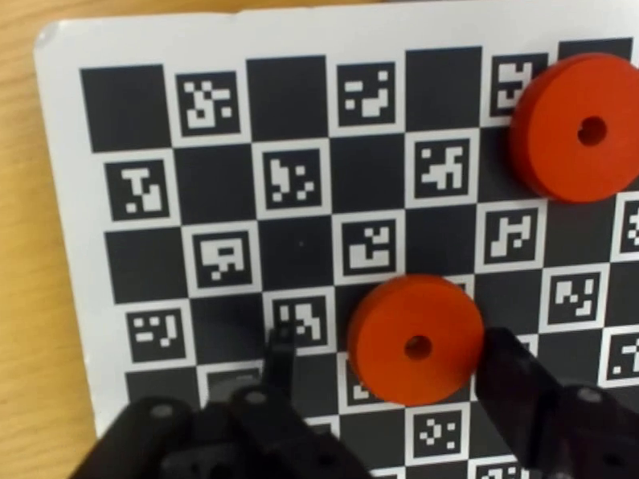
- Two claims: the orange disc at pixel (x=415, y=327) is to the left of the reddish-orange disc at pixel (x=587, y=114), or the orange disc at pixel (x=415, y=327) is to the right of the reddish-orange disc at pixel (x=587, y=114), from the camera's view. Which direction appears in the true claim: left or right?
A: left
B: right
- A
- Once the picture is given a quarter turn to the left, is the orange disc at pixel (x=415, y=327) positioned lower or higher than the reddish-orange disc at pixel (x=587, y=114)?
A: higher
B: lower
- B
